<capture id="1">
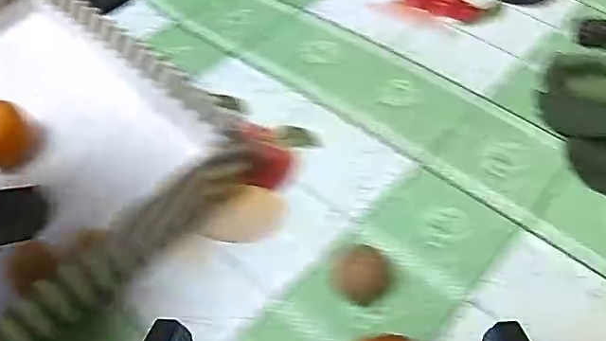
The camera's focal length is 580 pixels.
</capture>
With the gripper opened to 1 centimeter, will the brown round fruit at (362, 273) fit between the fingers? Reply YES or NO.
NO
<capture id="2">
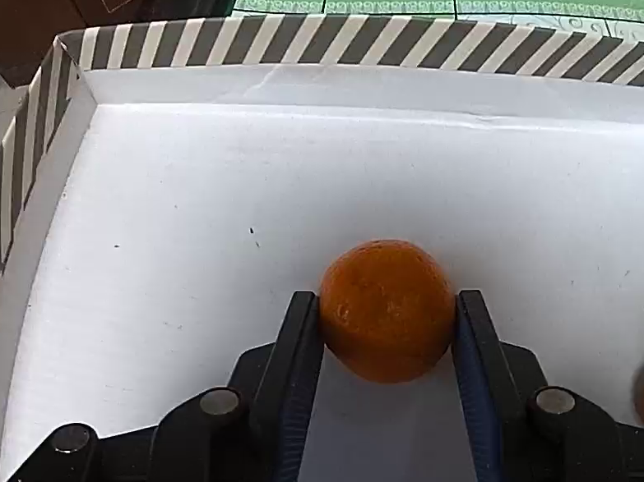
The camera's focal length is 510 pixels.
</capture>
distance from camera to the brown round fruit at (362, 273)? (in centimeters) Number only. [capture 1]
21.4
